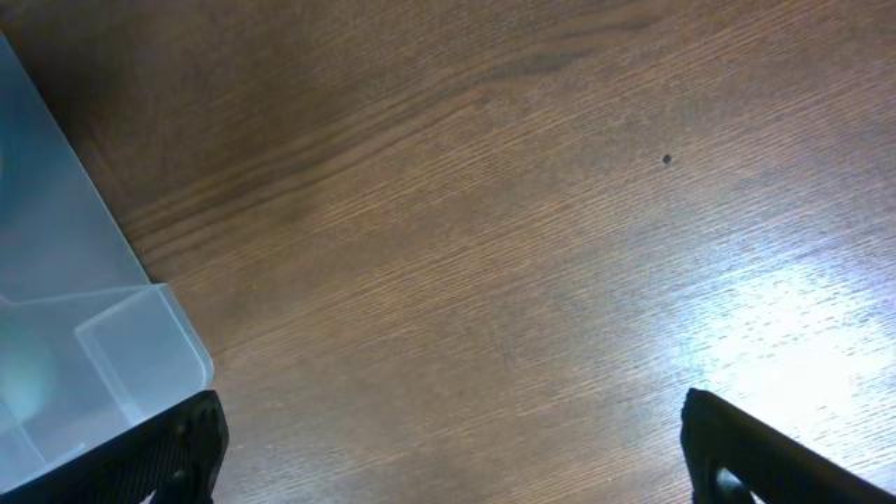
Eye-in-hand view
Input: how far do the fingers have to go forward to get to the container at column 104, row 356
Output: 172 mm
Input: How far to the side of the end effector does the container lie?
Output: Left by 229 mm
